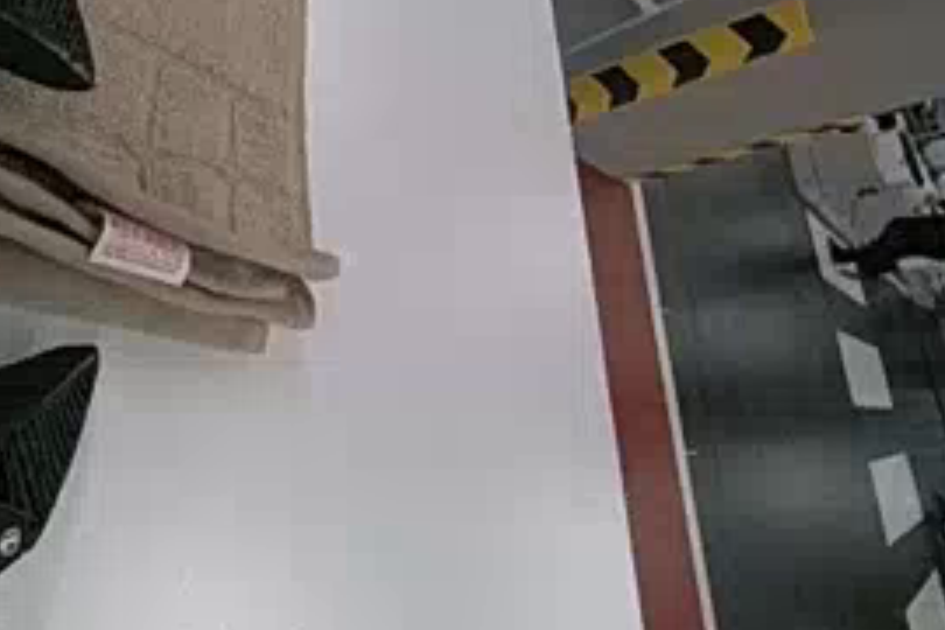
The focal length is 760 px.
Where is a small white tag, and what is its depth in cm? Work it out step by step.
Position in the image: (141, 250)
Edge pixels: (100, 237), (185, 268)
Size in pixels = √((185 - 100)² + (268 - 237)²) = 90 px
Real size ≈ 2.7 cm
Distance from the camera = focal length · real size / size in pixels = 760 · 2.7 / 90 = 22.8 cm
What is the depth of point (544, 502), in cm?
36.2
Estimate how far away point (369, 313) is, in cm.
30.1
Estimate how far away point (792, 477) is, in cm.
381.7
